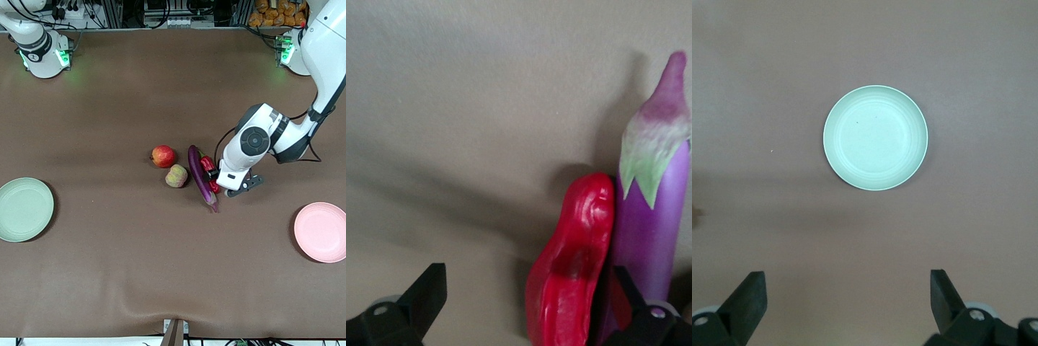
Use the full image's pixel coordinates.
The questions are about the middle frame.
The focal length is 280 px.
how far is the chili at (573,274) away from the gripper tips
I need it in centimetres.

2.9cm

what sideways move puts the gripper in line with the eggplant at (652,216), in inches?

Right 2.4in

